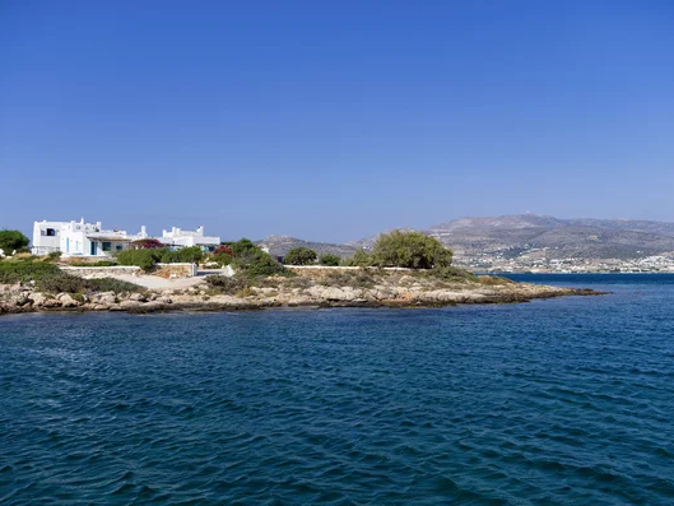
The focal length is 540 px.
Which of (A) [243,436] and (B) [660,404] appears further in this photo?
(B) [660,404]

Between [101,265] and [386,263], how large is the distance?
101ft

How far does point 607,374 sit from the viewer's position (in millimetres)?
17993

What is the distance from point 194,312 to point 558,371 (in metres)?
25.0

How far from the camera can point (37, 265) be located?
46815mm

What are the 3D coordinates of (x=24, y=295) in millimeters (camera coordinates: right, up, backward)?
(-21769, -2944, -37881)

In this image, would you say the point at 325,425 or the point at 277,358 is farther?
the point at 277,358

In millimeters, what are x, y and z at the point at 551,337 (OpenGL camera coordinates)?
(10543, -4149, -26776)

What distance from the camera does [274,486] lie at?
9.42 m

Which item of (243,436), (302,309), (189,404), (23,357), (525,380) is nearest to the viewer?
(243,436)

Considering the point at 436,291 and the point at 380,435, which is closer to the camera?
the point at 380,435

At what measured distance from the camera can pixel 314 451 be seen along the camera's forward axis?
10944 millimetres

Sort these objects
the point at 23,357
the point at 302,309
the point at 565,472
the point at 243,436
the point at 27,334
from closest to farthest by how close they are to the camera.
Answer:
the point at 565,472 < the point at 243,436 < the point at 23,357 < the point at 27,334 < the point at 302,309

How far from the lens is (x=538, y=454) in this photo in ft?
35.4

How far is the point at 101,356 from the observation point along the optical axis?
20942 mm

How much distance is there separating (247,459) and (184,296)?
32412mm

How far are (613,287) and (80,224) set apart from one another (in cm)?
7337

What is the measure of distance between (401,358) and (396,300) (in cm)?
2402

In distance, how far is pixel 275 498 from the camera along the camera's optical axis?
895 cm

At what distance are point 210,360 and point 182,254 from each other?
133ft

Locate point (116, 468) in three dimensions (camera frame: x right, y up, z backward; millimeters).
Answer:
(-4109, -4018, -10127)

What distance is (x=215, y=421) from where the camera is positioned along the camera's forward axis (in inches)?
506

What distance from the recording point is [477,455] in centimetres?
1073
